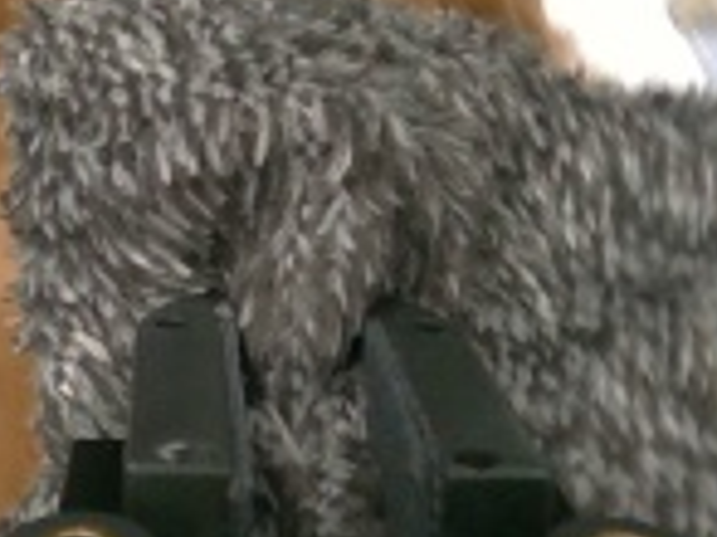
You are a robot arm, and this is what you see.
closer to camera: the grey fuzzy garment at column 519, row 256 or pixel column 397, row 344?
pixel column 397, row 344
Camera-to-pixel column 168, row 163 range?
0.120m
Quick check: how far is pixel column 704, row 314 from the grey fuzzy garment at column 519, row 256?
0.021m
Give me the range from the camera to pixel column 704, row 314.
0.125m
